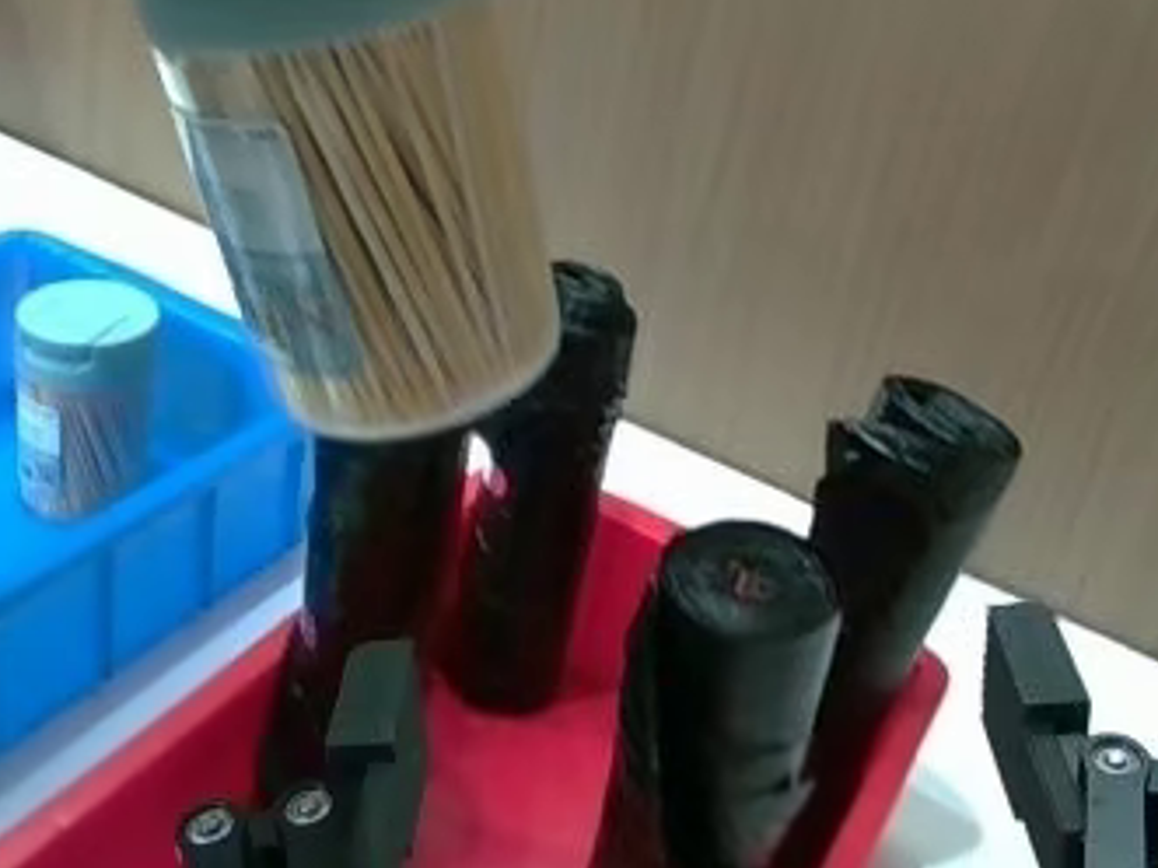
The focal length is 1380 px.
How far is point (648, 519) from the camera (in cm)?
49.3
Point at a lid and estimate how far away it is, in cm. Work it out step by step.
Position in the image: (85, 327)
Endpoints: (19, 330), (155, 330)
Size in pixels = 155 - 19 = 136 px
Physical size ≈ 4.5 cm
Distance from the camera = focal length · physical size / size in pixels = 1380 · 4.5 / 136 = 45.7 cm
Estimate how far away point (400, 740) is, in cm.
14.7
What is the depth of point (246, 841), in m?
0.136
